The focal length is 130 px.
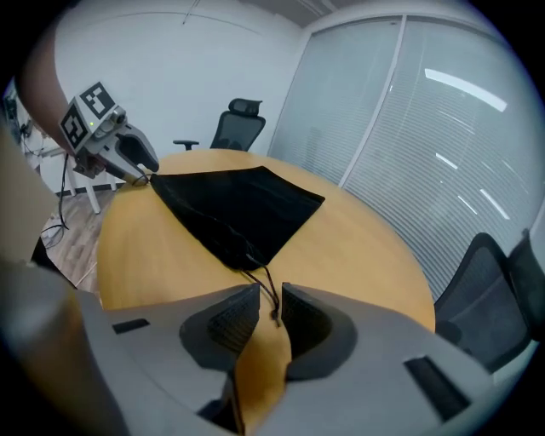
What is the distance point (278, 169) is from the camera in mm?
555

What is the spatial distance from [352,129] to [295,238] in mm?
946

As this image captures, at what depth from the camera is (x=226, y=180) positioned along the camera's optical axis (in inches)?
10.80

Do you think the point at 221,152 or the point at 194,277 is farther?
the point at 221,152

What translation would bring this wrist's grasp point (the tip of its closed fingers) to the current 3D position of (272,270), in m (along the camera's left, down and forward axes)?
(-0.007, 0.004, 0.034)

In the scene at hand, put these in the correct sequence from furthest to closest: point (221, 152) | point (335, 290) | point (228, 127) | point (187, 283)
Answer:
point (228, 127) > point (221, 152) > point (335, 290) > point (187, 283)

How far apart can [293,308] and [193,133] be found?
1683mm

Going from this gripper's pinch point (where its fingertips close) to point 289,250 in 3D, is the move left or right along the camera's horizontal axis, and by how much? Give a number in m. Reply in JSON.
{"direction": "right", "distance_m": 0.031}

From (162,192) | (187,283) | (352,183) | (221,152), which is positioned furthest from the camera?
(352,183)

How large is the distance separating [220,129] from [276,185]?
3.880 feet

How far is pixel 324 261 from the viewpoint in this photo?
0.178 metres

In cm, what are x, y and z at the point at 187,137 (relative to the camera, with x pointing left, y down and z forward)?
(92.6, -90.4, 111.4)

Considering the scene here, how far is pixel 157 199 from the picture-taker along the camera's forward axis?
162mm

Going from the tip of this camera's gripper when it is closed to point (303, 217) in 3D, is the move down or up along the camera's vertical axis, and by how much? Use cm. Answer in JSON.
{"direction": "up", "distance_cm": 5.8}

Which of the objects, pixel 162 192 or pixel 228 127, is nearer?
pixel 162 192

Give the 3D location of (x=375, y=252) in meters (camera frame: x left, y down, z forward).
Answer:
(-0.241, 0.075, 0.249)

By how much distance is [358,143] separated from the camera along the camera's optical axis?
66.7 centimetres

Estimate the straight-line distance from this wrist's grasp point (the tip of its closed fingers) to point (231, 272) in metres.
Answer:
0.039

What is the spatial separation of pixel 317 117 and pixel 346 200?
85.3cm

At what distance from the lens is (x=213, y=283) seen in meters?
0.108

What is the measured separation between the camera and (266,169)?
42.1cm

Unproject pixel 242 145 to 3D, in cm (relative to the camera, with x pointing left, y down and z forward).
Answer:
(26.8, -66.3, 102.7)

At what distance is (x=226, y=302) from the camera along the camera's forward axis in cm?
6.7

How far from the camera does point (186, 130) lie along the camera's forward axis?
1.063m

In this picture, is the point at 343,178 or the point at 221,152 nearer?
the point at 221,152

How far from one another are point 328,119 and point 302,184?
801 mm

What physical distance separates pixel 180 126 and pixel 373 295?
5.872 feet
